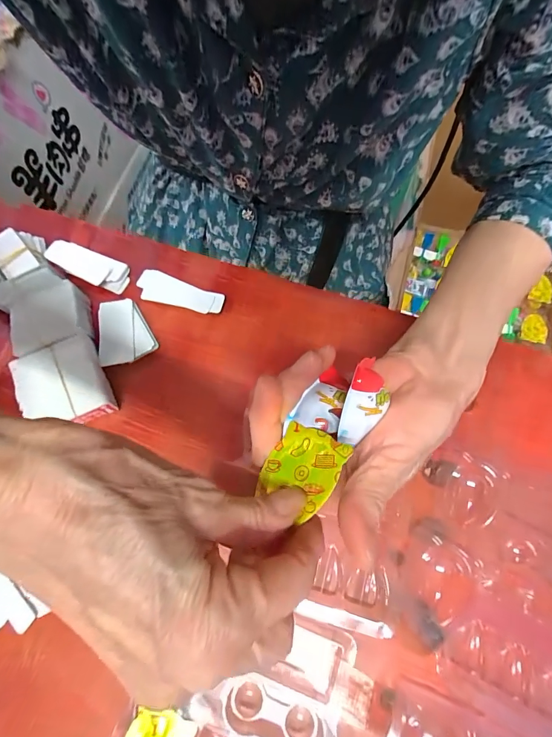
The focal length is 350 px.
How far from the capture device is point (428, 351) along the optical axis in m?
0.203

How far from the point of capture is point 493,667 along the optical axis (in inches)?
8.54

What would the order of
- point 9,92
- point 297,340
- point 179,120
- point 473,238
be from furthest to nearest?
point 9,92, point 297,340, point 473,238, point 179,120

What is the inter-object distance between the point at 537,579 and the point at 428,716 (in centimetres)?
11.6

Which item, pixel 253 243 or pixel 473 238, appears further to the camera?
pixel 253 243

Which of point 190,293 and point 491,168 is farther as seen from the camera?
point 190,293

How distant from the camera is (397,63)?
0.195 meters

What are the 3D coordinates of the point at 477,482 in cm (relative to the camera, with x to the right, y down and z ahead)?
(14.9, 8.5, 25.2)

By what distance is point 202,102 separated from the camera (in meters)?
0.217

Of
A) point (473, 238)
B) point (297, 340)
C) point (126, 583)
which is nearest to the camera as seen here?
point (126, 583)

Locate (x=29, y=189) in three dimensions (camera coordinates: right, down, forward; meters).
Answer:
(-0.446, -0.321, 0.662)

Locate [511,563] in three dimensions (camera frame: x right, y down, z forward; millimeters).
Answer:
(169, 140, 239)

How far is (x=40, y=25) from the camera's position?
191mm

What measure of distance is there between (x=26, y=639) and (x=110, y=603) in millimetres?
237

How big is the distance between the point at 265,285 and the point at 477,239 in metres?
0.176

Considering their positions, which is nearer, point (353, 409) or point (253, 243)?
point (353, 409)

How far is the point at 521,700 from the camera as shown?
0.209 metres

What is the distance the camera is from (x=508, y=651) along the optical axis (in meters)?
0.219

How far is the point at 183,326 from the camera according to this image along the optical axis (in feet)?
1.045

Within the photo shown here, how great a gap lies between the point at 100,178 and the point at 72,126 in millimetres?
109

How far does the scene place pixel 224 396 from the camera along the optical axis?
11.68 inches

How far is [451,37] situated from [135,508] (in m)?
0.250

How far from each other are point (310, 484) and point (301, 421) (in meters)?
0.033
